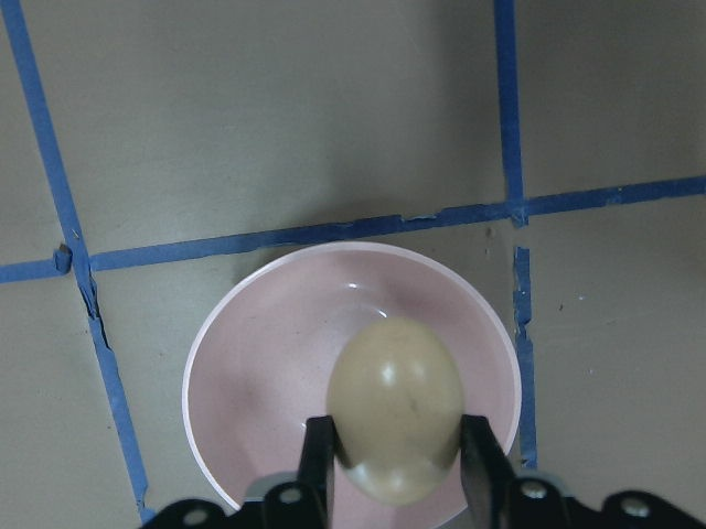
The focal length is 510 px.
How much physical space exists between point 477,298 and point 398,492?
0.098 m

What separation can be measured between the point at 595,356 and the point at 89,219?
292mm

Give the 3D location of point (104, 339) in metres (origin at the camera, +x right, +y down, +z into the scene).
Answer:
(-0.143, 0.043, 0.287)

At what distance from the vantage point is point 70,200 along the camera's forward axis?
267 mm

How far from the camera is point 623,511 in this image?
0.102 meters

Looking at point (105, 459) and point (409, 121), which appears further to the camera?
point (105, 459)

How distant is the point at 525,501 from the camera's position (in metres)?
0.108

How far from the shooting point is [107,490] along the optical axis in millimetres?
312

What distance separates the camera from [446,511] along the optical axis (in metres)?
0.242

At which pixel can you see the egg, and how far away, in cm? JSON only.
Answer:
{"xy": [397, 424], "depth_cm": 14.1}

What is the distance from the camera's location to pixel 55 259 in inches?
10.75

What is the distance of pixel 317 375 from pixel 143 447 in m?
0.116

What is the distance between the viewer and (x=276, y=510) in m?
0.107

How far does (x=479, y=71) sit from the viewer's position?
25.6cm

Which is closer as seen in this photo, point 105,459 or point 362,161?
point 362,161

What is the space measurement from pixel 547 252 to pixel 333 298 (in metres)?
0.120

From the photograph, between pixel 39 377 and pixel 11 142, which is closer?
pixel 11 142

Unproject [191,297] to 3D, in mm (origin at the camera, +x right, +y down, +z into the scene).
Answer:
(-92, 19, 282)
